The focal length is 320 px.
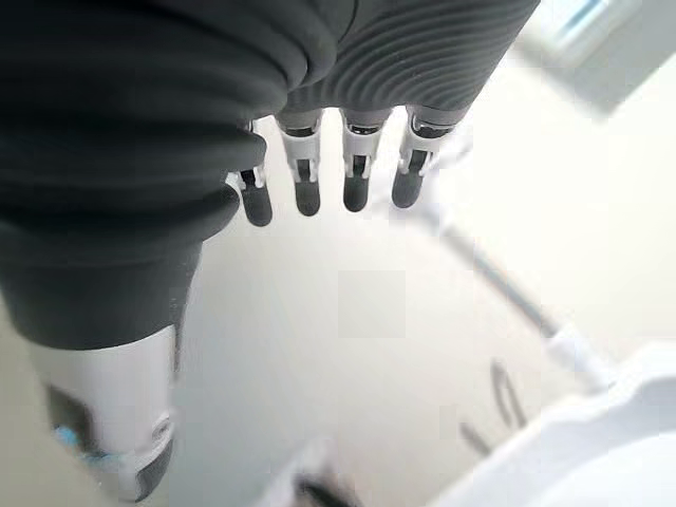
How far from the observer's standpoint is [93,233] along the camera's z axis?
56 millimetres

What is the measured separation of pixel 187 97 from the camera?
52 mm

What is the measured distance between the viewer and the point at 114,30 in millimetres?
43

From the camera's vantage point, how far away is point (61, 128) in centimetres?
4.7

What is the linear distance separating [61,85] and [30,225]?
0.023 meters

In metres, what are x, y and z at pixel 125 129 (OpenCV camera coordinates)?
(-0.032, -0.019, 0.049)

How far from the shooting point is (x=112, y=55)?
0.145 feet

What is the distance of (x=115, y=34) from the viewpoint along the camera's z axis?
4.3 centimetres

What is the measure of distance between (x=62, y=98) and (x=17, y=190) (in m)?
0.018

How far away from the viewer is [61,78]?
1.74 inches

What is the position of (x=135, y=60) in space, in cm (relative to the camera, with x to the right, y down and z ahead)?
(-2.8, -2.7, 4.6)

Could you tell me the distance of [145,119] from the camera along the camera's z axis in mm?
50

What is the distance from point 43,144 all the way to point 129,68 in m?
0.017

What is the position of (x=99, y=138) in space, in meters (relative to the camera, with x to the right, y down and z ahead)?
(-0.035, -0.017, 0.048)

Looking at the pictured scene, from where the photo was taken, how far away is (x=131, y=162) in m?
0.051
